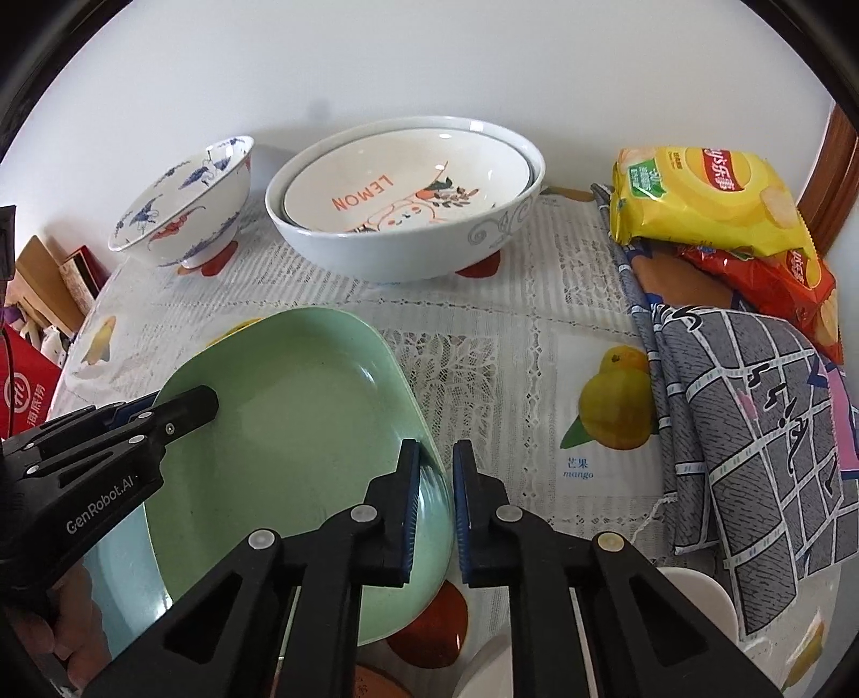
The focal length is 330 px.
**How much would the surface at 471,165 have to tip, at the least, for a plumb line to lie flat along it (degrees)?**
roughly 32°

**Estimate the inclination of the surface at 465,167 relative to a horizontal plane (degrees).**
roughly 56°

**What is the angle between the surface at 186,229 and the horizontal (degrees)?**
roughly 69°

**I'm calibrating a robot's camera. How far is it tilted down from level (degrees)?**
roughly 57°

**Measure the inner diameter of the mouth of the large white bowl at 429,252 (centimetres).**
roughly 18.9 cm

